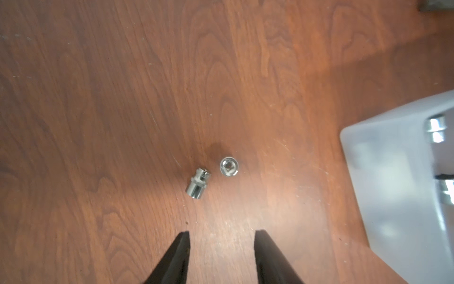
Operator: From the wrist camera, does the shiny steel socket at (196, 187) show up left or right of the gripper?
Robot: Hmm, left.
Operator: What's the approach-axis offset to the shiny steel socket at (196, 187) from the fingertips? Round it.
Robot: 5 cm ahead.
